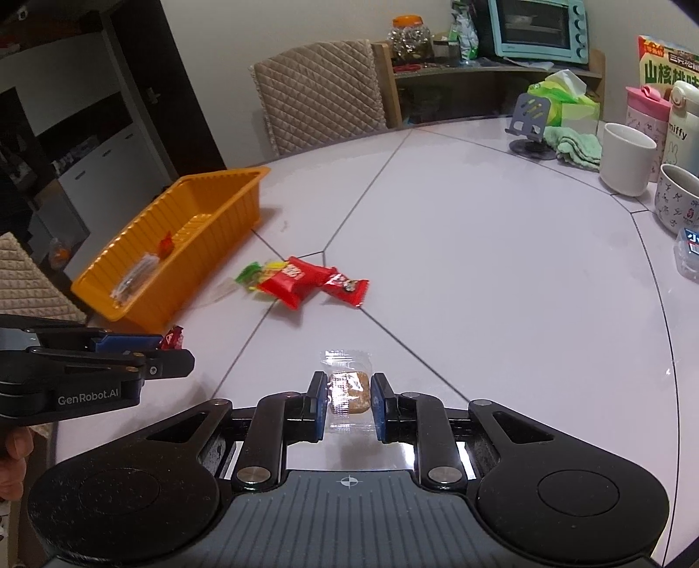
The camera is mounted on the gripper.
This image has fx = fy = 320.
Camera distance of point (x=471, y=191)? Roughly is fine. Write numbers in words.

thirty-eight centimetres

Is point (x=476, y=330) less than 10 centimetres away from where the picture was taken? True or false?

false

Is point (x=515, y=72) nearer the camera than point (x=131, y=322), or is it the reverse?

point (x=131, y=322)

What distance separates point (x=137, y=371) from the camera? Roughly is fine. Write numbers in words.

fourteen centimetres

For this photo, is point (x=297, y=198) or point (x=483, y=267) closer to the camera?

point (x=483, y=267)

